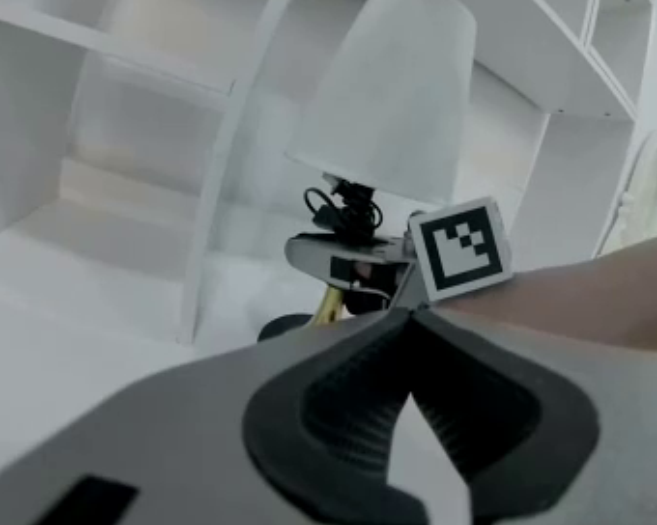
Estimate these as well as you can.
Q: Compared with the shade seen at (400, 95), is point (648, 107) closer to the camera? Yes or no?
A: No
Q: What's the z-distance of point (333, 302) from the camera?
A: Its depth is about 30.1 cm.
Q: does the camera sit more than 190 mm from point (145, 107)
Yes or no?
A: Yes
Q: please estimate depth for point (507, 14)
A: Somewhere near 25.7 cm.
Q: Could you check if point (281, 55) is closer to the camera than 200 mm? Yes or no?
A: No
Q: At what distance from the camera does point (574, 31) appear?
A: The camera is 24.2 cm from point (574, 31).
